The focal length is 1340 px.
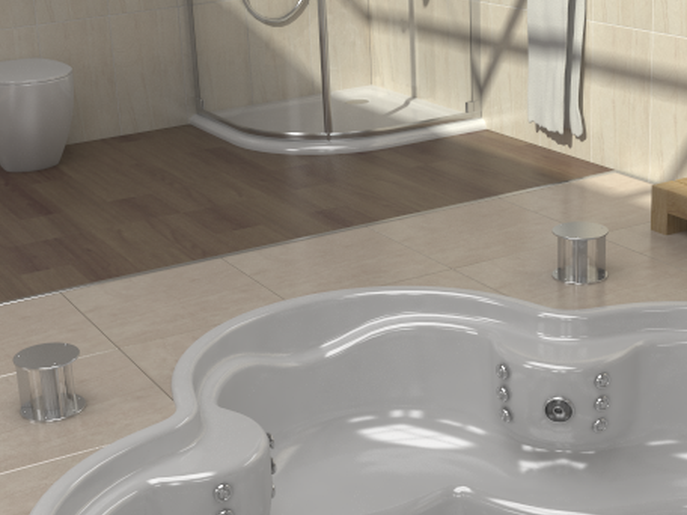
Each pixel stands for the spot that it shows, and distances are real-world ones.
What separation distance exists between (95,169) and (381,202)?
124 cm

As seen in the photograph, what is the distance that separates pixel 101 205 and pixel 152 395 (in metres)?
1.63

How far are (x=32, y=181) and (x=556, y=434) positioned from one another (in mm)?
2430

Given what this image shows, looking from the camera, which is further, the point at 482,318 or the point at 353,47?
the point at 353,47

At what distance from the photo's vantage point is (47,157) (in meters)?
5.04

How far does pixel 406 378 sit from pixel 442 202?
3.13 ft

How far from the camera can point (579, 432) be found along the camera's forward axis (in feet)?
10.9

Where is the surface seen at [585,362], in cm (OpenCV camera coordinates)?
(58, 25, 327)

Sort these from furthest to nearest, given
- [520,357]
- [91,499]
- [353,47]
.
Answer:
[353,47] → [520,357] → [91,499]

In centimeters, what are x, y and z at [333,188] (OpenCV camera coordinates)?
(-4, -24, 463)

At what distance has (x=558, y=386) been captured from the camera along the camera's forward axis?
3270mm

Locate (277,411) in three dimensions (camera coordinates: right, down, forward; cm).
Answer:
(-17, 41, 352)

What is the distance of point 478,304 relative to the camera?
354 centimetres

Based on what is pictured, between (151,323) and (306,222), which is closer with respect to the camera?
(151,323)

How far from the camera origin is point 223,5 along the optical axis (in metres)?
5.20

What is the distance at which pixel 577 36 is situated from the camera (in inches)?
184

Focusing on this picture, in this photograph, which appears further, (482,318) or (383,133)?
(383,133)

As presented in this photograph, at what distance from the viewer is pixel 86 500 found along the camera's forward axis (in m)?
2.70

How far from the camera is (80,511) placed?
2671 millimetres

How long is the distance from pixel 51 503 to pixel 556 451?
1398 millimetres

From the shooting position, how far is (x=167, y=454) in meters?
2.88

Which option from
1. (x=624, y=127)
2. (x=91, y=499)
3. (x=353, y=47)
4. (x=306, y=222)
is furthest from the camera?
(x=353, y=47)

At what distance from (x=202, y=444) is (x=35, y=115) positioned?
89.9 inches
